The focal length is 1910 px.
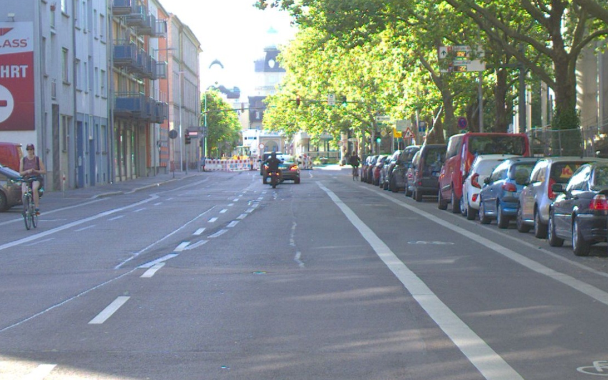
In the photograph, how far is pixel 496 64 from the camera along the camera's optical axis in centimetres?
7561

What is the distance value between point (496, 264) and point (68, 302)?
8.61m

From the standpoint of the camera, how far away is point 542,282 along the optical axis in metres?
22.2

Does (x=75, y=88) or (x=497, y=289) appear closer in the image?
(x=497, y=289)

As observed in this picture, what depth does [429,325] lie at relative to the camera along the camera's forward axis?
16.9m

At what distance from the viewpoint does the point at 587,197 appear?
2915 centimetres

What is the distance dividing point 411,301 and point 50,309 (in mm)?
3706

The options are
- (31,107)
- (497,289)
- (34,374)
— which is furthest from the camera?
(31,107)

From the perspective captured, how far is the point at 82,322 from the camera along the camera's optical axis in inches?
673

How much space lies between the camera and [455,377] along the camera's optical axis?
521 inches

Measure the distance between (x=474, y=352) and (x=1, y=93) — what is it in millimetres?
57910

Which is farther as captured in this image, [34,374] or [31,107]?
[31,107]

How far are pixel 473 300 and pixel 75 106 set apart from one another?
59.6 metres

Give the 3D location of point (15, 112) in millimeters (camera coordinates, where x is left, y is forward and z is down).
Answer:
(10766, 71073, -2889)

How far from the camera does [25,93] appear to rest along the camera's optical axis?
7106 centimetres

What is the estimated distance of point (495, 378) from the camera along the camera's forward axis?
13.1 meters

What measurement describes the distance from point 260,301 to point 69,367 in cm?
582

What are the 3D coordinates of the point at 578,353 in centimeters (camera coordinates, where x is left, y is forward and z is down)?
(-212, 1470, 125)

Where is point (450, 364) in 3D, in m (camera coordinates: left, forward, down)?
(-1.07, 13.82, 1.26)

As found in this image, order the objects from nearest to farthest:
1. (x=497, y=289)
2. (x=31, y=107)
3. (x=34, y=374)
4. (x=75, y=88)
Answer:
(x=34, y=374), (x=497, y=289), (x=31, y=107), (x=75, y=88)

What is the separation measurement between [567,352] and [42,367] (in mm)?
4076

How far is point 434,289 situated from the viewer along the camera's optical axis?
21041 millimetres

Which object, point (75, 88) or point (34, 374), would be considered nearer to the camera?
point (34, 374)
